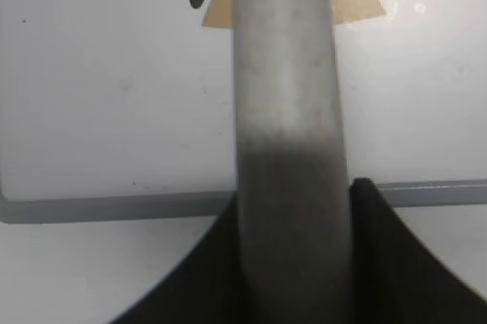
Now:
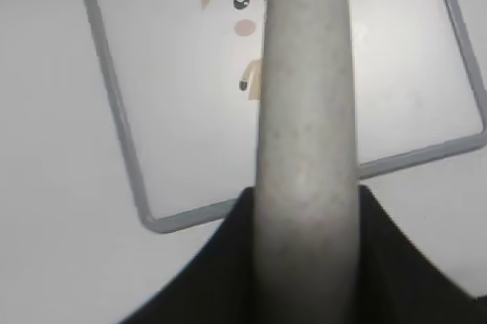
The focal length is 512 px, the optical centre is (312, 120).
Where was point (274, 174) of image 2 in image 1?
moved
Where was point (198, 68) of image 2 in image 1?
out of view
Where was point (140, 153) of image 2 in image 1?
[4, 88]
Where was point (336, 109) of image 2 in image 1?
moved
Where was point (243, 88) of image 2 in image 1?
[196, 4]
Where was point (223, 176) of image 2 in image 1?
[137, 155]
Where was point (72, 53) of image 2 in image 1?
out of view
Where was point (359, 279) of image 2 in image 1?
on the gripper
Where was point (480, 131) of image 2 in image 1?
out of view
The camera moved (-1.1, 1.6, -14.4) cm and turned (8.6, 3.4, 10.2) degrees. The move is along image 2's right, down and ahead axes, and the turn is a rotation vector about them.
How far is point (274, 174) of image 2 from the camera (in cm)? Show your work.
Match in image 1: it moved, so can't triangulate
Depth by eye ≈ 8.2 cm
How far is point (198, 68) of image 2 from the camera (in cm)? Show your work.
Match in image 1: out of view, so can't triangulate
Depth by eye ≈ 32.0 cm
